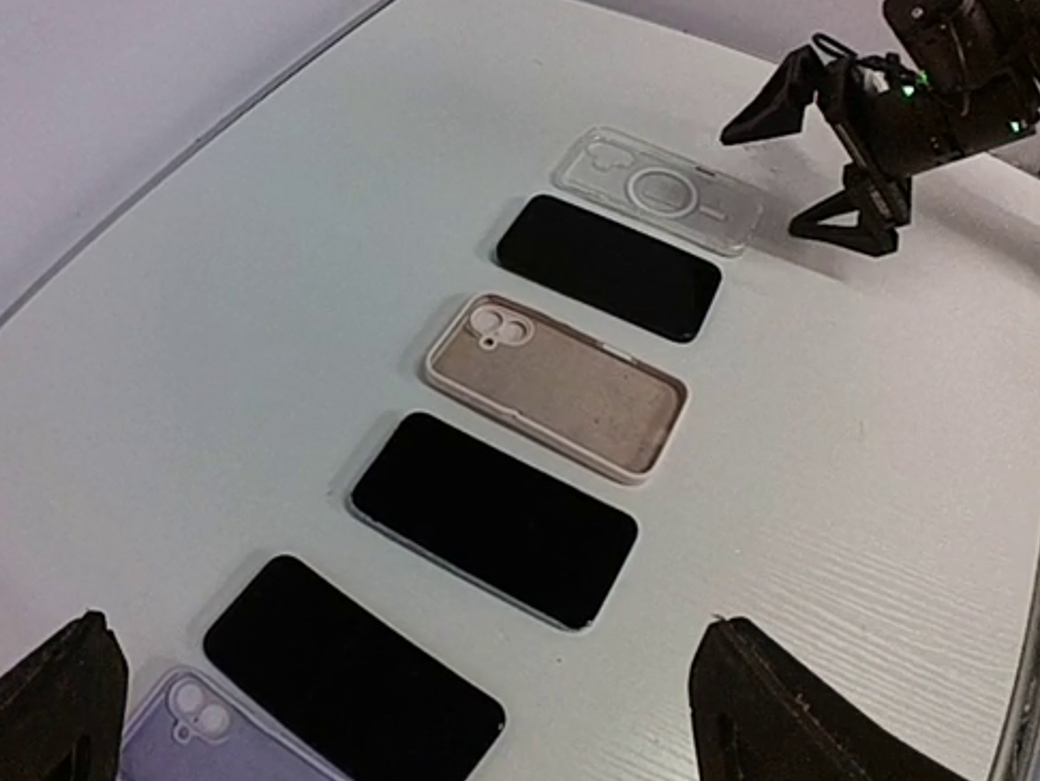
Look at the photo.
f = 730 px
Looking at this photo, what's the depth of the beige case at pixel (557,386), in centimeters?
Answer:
42.5 cm.
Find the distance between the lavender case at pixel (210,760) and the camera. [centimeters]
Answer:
29.7 cm.
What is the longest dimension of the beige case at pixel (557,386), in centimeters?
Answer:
15.1 cm.
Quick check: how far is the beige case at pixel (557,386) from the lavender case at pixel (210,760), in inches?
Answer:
Just about 11.2 in.
